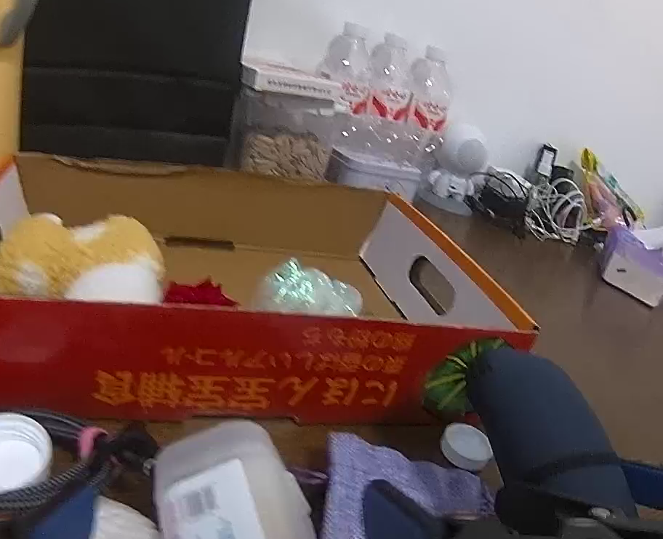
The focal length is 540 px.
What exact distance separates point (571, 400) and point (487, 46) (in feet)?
2.301

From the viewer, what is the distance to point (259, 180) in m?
0.445

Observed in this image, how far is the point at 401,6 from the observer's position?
702 mm

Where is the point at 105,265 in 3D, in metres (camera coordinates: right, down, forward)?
(-0.119, -0.004, 0.272)

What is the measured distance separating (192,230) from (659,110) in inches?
40.06

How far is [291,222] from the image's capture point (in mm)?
471

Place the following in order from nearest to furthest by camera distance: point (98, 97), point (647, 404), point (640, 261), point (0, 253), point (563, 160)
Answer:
point (0, 253) → point (647, 404) → point (98, 97) → point (640, 261) → point (563, 160)

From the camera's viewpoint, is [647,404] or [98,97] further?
[98,97]

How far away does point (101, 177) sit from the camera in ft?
1.312

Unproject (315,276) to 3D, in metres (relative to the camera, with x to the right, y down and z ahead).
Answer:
(-0.009, 0.004, 0.323)

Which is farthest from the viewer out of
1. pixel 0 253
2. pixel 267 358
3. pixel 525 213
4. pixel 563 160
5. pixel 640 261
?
pixel 563 160

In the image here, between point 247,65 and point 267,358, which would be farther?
point 247,65

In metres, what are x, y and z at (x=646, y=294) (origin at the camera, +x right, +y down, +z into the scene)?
(0.461, 0.016, 0.692)

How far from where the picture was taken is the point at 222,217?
449 mm

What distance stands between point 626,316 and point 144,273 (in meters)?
0.585

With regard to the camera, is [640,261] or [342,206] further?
[640,261]

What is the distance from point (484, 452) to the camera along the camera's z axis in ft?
0.939

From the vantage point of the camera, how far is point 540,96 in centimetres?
84.8

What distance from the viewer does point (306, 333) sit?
0.246m

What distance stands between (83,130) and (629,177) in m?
1.009

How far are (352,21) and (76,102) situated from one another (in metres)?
0.383

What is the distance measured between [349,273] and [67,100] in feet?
1.112

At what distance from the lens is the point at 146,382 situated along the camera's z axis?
235mm
